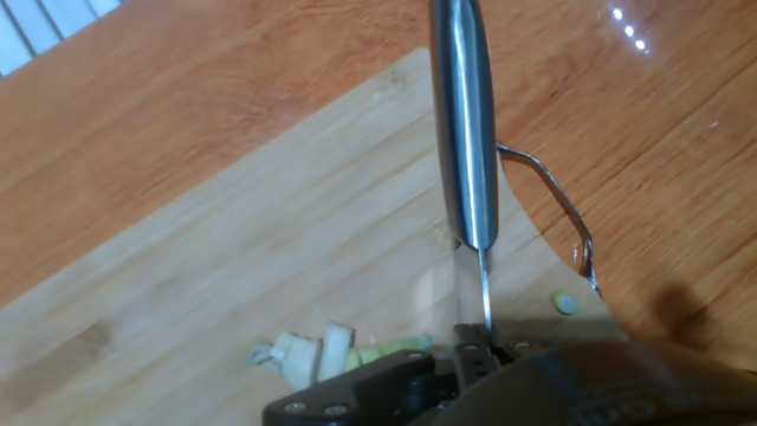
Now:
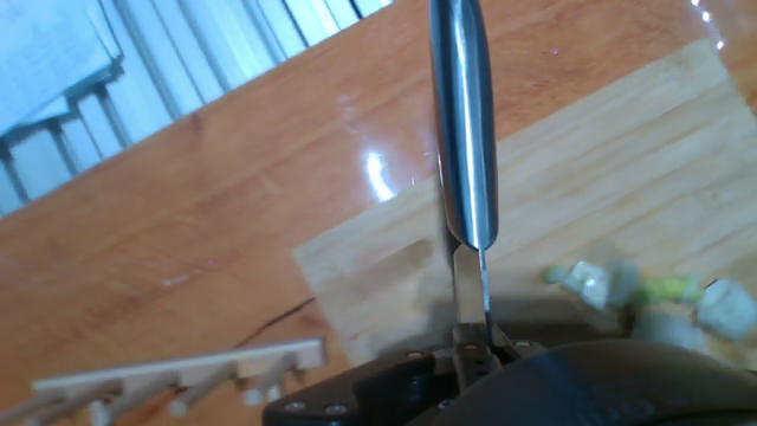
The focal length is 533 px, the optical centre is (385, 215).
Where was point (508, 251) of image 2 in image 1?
[206, 327]
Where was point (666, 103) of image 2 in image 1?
[385, 129]
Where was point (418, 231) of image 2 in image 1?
[91, 313]
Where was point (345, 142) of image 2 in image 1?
[18, 206]
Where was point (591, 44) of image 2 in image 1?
[306, 66]
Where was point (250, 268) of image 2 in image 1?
out of view
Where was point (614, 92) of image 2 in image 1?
[324, 121]
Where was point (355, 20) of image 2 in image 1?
[30, 60]
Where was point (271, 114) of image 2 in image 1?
out of view
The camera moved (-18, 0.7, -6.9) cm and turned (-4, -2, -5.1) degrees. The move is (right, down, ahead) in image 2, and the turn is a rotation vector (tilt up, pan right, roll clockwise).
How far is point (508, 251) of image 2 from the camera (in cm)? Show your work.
Same point in image 1: (206, 327)
Lens distortion: small
Without the rotation = (206, 327) rotated by (4, 2, 5.1) degrees = (221, 273)
Disparity in x = 221 - 508 = -287 px
Pixels from centre = 221 - 385 = -164 px
Depth = (focal length · move right - pixels from centre · move ahead) / disparity = (533 · (-18) - (-164) · (-6.9)) / (-287) = (-9594 - 1131.6) / (-287) = -10725.6 / (-287) = 37.4 cm
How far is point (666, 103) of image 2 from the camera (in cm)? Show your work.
Same point in image 1: (385, 129)
Lens distortion: small
Without the rotation = (385, 129) rotated by (4, 2, 5.1) degrees = (413, 91)
Disparity in x = 413 - 666 = -253 px
Pixels from centre = 413 - 385 = 28 px
Depth = (focal length · move right - pixels from centre · move ahead) / disparity = (533 · (-18) - 28 · (-6.9)) / (-253) = (-9594 - (-193.2)) / (-253) = -9400.8 / (-253) = 37.2 cm
